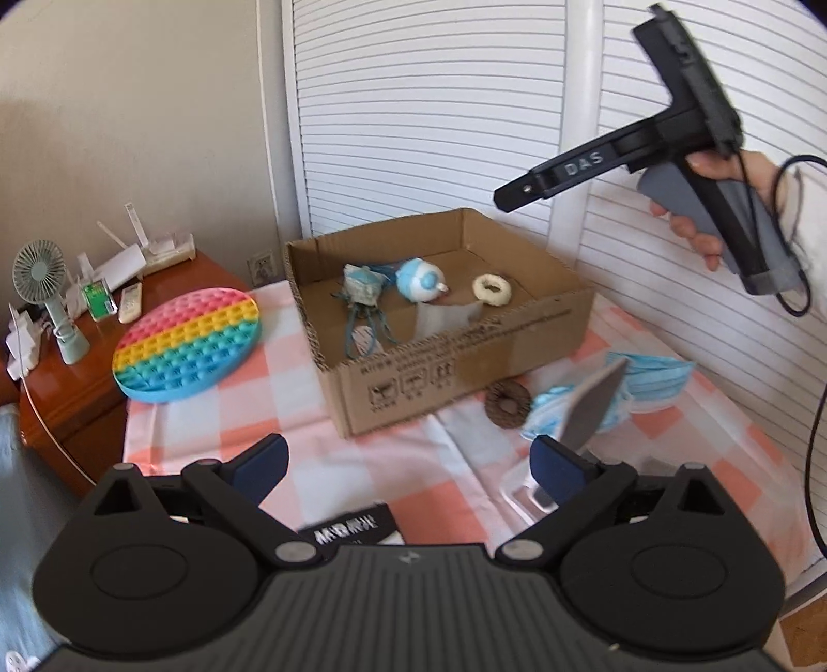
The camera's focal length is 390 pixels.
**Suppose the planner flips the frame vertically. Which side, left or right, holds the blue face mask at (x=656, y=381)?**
Right

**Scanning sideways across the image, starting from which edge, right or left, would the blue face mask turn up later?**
Left

